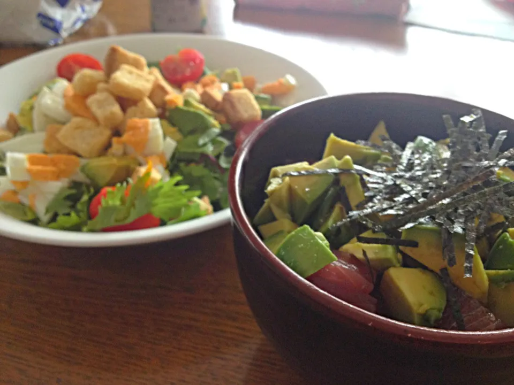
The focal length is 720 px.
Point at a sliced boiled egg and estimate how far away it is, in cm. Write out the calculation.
Position in the image: (41, 167)
Endpoints: (5, 167), (78, 167)
Span in pixels = 78 - 5 = 73 px
Actual span ≈ 3.3 cm
Distance = focal length · actual span / span in pixels = 720 · 3.3 / 73 = 32.5 cm
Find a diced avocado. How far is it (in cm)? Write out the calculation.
Position in the image: (437, 262)
Endpoints: (406, 229), (488, 289)
Span in pixels = √((488 - 406)² + (289 - 229)²) = 102 px
Actual span ≈ 3.0 cm
Distance = focal length · actual span / span in pixels = 720 · 3.0 / 102 = 21.2 cm
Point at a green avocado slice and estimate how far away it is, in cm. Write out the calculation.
Position in the image: (305, 252)
Endpoints: (280, 244), (336, 260)
Span in pixels = √((336 - 280)² + (260 - 244)²) = 58 px
Actual span ≈ 1.7 cm
Distance = focal length · actual span / span in pixels = 720 · 1.7 / 58 = 21.1 cm
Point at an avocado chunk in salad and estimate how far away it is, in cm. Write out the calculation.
Position in the image: (413, 295)
Endpoints: (383, 276), (442, 313)
Span in pixels = √((442 - 383)² + (313 - 276)²) = 70 px
Actual span ≈ 2.0 cm
Distance = focal length · actual span / span in pixels = 720 · 2.0 / 70 = 20.6 cm
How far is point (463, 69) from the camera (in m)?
0.44
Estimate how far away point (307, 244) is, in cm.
20.8
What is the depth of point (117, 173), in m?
0.33
